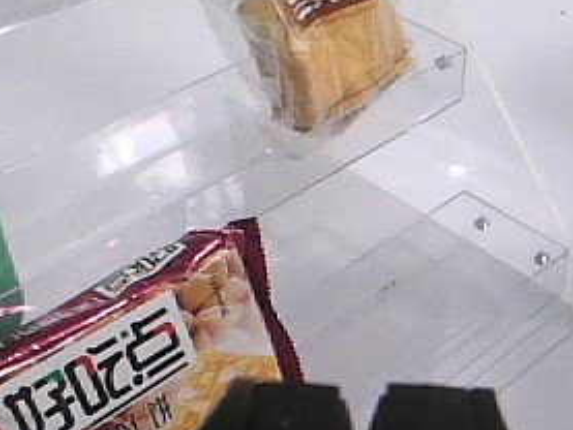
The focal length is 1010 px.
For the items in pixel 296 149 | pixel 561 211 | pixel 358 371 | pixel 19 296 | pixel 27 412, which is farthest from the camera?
pixel 561 211

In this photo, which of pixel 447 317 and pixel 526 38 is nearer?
pixel 447 317

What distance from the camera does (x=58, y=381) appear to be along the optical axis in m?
0.379

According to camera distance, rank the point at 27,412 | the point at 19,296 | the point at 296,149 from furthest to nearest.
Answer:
the point at 296,149 → the point at 19,296 → the point at 27,412

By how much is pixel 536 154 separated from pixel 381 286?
164mm

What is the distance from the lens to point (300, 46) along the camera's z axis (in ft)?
1.555

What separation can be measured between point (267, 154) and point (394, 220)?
165 millimetres

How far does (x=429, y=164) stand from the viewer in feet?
2.173

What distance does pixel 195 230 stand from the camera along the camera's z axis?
431mm

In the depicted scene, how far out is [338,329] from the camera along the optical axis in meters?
0.552

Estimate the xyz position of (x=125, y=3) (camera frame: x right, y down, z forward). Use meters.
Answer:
(-0.135, -0.179, 0.874)

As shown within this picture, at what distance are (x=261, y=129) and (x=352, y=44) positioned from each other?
0.201 ft

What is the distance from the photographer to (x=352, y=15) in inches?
19.23

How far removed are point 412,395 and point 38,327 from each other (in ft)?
0.989

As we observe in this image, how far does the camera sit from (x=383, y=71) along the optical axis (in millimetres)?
515

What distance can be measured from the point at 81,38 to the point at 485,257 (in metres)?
0.407

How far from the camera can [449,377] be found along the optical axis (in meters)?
0.519

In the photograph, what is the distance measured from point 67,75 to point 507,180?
0.351 m

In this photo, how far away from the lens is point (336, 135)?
49.3 centimetres

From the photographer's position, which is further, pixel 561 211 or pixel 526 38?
pixel 526 38

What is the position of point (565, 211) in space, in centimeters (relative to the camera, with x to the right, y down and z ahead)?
(17.2, -0.2, 61.4)

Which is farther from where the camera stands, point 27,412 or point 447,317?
point 447,317

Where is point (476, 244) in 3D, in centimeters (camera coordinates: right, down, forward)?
(11.3, 1.8, 59.6)
